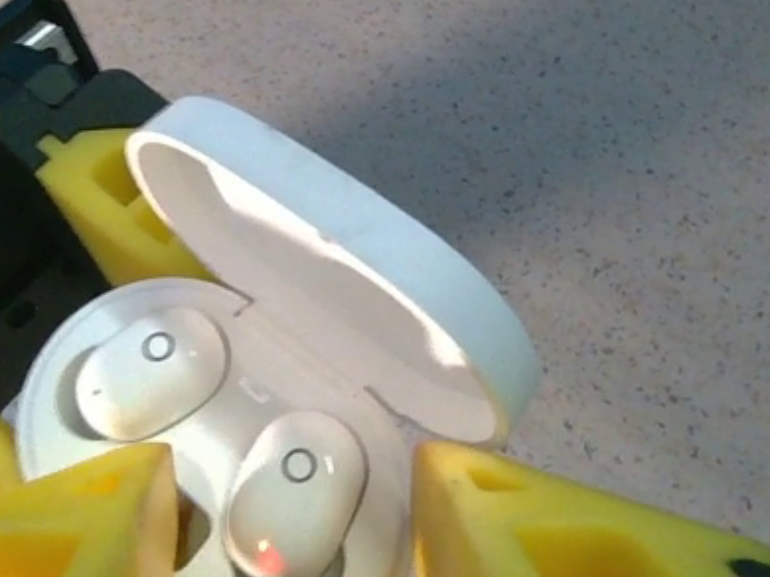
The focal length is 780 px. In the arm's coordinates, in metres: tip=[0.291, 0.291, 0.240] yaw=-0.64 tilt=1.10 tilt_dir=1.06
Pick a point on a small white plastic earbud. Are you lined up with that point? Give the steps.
Small white plastic earbud: pixel (156, 370)
Spot straight below the gripper: (294, 485)
Offset right in the picture ≈ -0.018 m
Offset up in the picture ≈ 0.015 m
Picture right, in the arm's axes = (cos(yaw), sin(yaw)) = (cos(-0.64), sin(-0.64)) = (0.802, -0.597)
Picture up, in the arm's axes = (-sin(yaw), cos(yaw)) = (0.597, 0.802)
Move = offset right × picture right + offset up × picture up = -0.018 × (0.802, -0.597) + 0.015 × (0.597, 0.802) = (-0.005, 0.023) m
New position = tip + move = (0.291, 0.291) + (-0.005, 0.023) = (0.286, 0.314) m
Distance to move = √((-0.005)² + 0.023²) = 0.024 m
Lined up (within 0.02 m)? 0.024 ≥ 0.02, so no
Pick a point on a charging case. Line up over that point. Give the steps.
Charging case: pixel (350, 315)
Spot straight below the gripper: (294, 485)
Offset right in the picture ≈ 0.008 m
Offset up in the picture ≈ 0.025 m
Picture right, in the arm's axes = (cos(yaw), sin(yaw)) = (cos(-0.64), sin(-0.64)) = (0.802, -0.597)
Picture up, in the arm's axes = (-sin(yaw), cos(yaw)) = (0.597, 0.802)
Move = offset right × picture right + offset up × picture up = 0.008 × (0.802, -0.597) + 0.025 × (0.597, 0.802) = (0.021, 0.015) m
New position = tip + move = (0.291, 0.291) + (0.021, 0.015) = (0.312, 0.306) m
Distance to move = √(0.021² + 0.015²) = 0.026 m
Lined up to begin with (within 0.02 m)? 0.026 ≥ 0.02, so no
